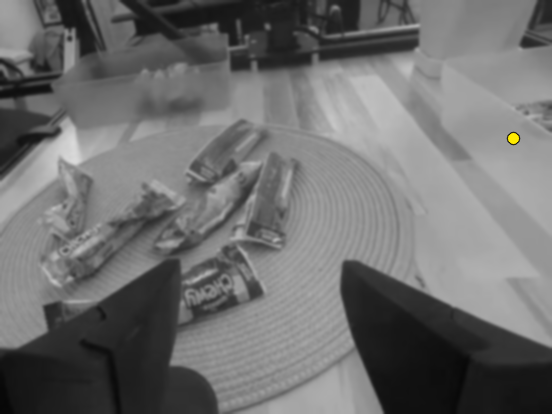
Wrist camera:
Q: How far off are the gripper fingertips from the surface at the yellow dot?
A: 29.0cm
